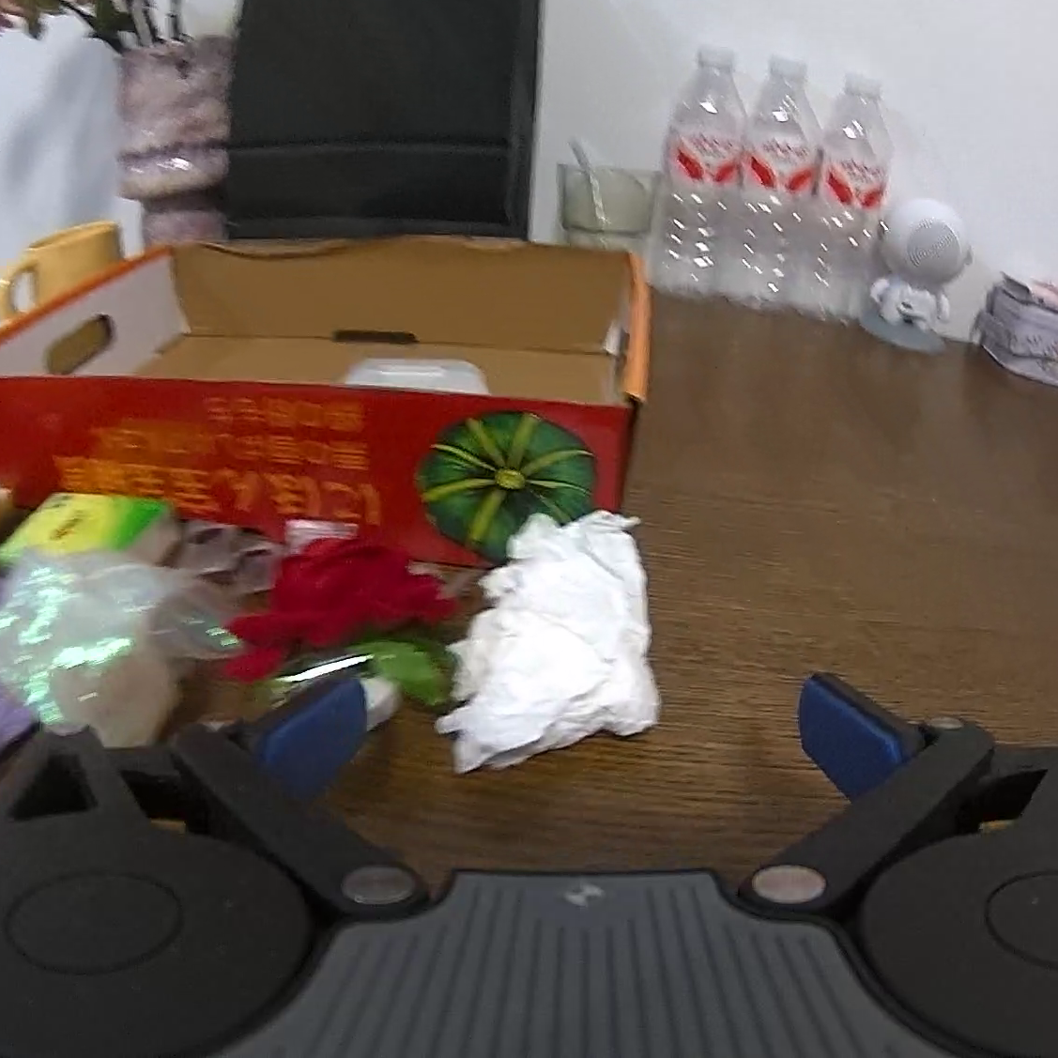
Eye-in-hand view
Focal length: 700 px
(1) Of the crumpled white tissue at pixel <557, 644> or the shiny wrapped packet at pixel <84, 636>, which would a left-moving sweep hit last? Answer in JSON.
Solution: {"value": "the shiny wrapped packet"}
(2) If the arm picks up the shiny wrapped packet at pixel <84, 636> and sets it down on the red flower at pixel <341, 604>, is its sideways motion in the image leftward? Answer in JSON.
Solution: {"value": "no"}
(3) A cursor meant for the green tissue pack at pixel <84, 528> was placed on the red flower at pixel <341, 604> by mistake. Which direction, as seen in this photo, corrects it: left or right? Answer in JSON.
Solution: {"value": "left"}
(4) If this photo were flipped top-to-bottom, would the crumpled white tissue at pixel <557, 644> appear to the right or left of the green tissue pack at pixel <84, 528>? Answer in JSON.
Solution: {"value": "right"}
